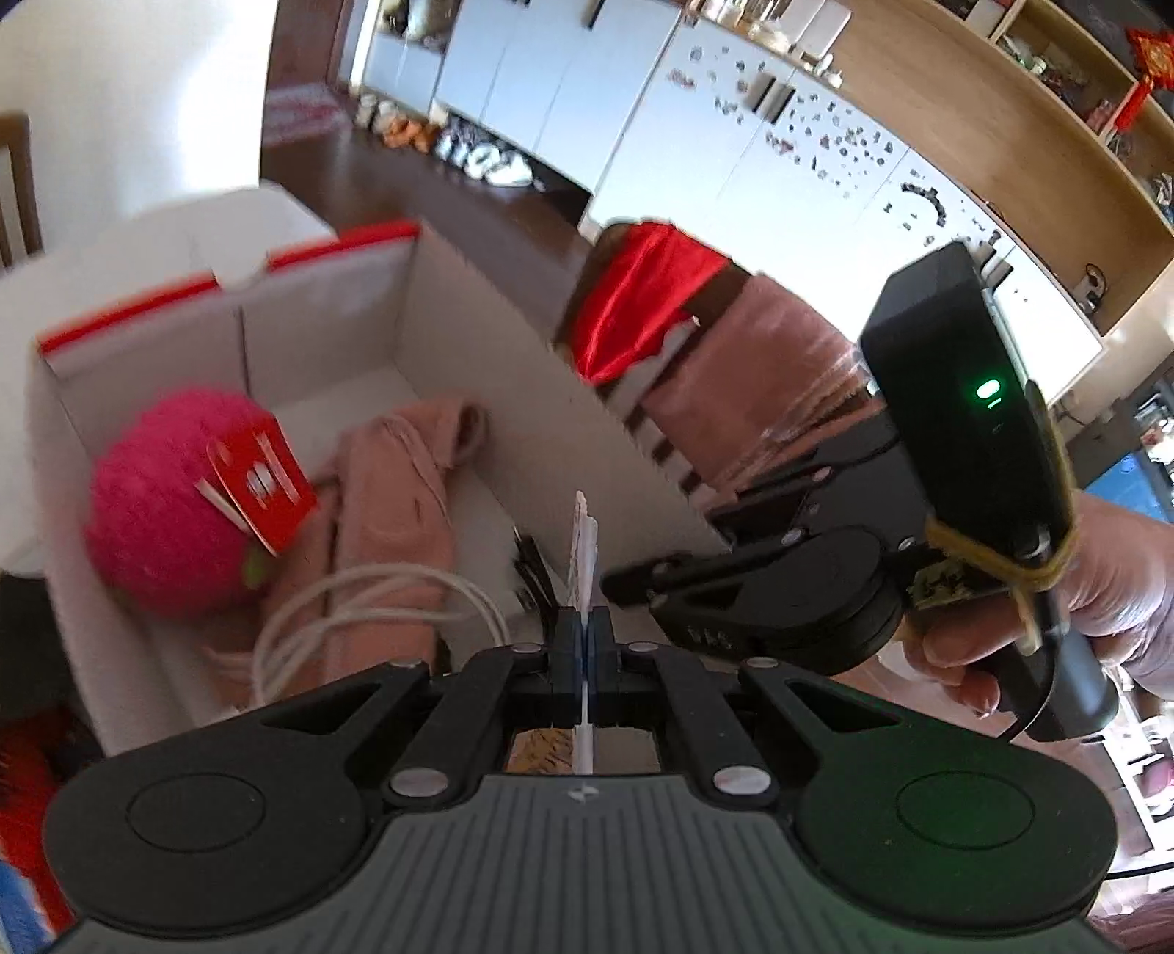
Operator: Of left or right, which half of the picture lacks the pink fleece cloth at (772, 369)? Format: JSON
Robot: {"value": "left"}
Operator: To slide the pink plush ball away from the centre of the photo, which side of it should you push on, right or left? Format: JSON
Robot: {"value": "right"}
Operator: Suppose the pink plush ball gets nudged to the right in the picture; would it end up more centred? Format: JSON
Robot: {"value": "yes"}
